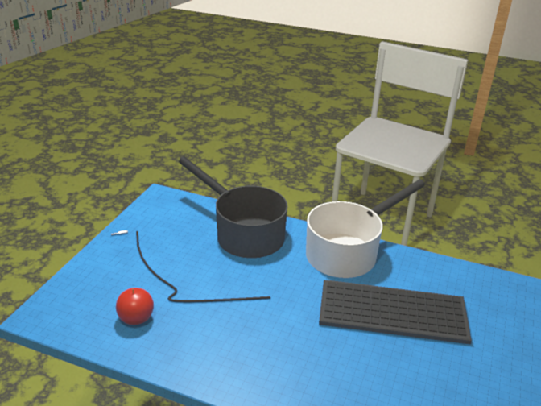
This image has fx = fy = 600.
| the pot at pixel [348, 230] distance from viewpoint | 1.48 meters |
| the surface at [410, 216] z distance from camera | 2.78 meters |
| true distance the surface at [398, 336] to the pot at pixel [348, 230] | 0.34 meters |
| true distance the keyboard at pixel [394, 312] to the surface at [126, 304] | 0.54 meters |
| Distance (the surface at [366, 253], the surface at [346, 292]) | 0.10 meters |
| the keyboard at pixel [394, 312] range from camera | 1.24 meters |
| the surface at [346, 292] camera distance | 1.29 meters |
